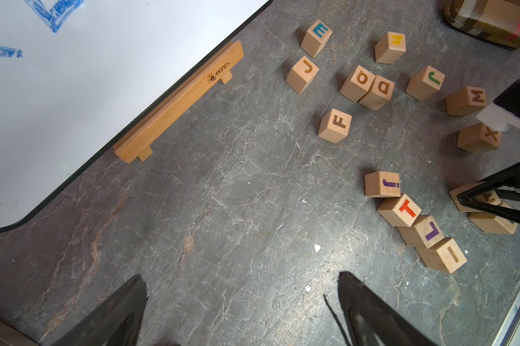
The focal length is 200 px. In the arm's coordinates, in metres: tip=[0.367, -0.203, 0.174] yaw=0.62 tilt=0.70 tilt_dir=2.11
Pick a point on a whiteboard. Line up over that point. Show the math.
Whiteboard: pixel (70, 65)
Spot straight below the gripper: (234, 244)
Offset right in the picture ~ -0.136 m
Offset up in the picture ~ 0.145 m
Picture right, in the arm's axes = (cos(yaw), sin(yaw)) = (cos(0.62), sin(0.62)) = (0.814, 0.581)
Picture up, in the arm's axes = (-sin(yaw), cos(yaw)) = (-0.581, 0.814)
Move = offset right * picture right + offset up * picture up = -0.136 * (0.814, 0.581) + 0.145 * (-0.581, 0.814) = (-0.195, 0.039) m
New position = tip + move = (0.367, -0.203) + (-0.195, 0.039) = (0.172, -0.164) m
Distance to move = sqrt((-0.195)**2 + 0.039**2) = 0.199 m
Already lined up (within 0.02 m)? 0.199 >= 0.02, so no
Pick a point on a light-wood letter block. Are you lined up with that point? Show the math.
Light-wood letter block: pixel (399, 210)
Spot straight below the gripper: (234, 244)
Offset right in the picture ~ 0.209 m
Offset up in the picture ~ 0.039 m
Picture right, in the arm's axes = (cos(yaw), sin(yaw)) = (cos(0.62), sin(0.62)) = (0.814, 0.581)
Picture up, in the arm's axes = (-sin(yaw), cos(yaw)) = (-0.581, 0.814)
Move = offset right * picture right + offset up * picture up = 0.209 * (0.814, 0.581) + 0.039 * (-0.581, 0.814) = (0.147, 0.153) m
New position = tip + move = (0.367, -0.203) + (0.147, 0.153) = (0.514, -0.050) m
Distance to move = sqrt(0.147**2 + 0.153**2) = 0.212 m
Lined up (within 0.02 m)? 0.212 >= 0.02, so no
